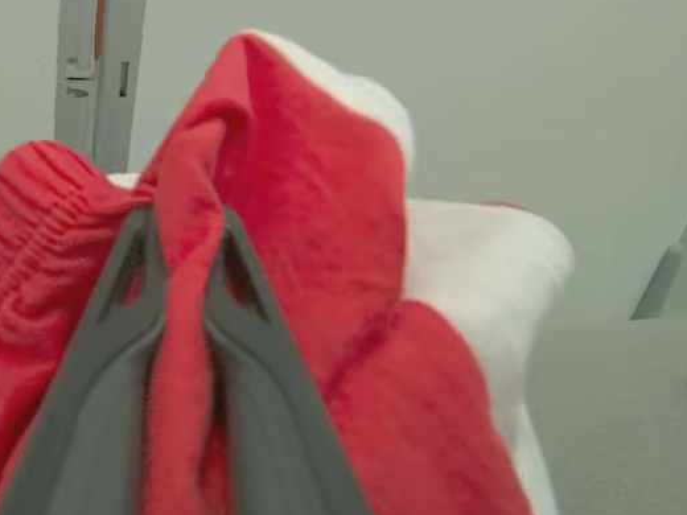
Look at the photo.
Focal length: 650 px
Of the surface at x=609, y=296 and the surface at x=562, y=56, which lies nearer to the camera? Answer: The surface at x=562, y=56
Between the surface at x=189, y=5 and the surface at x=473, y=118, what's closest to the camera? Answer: The surface at x=189, y=5
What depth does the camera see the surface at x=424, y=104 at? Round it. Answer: 78 cm
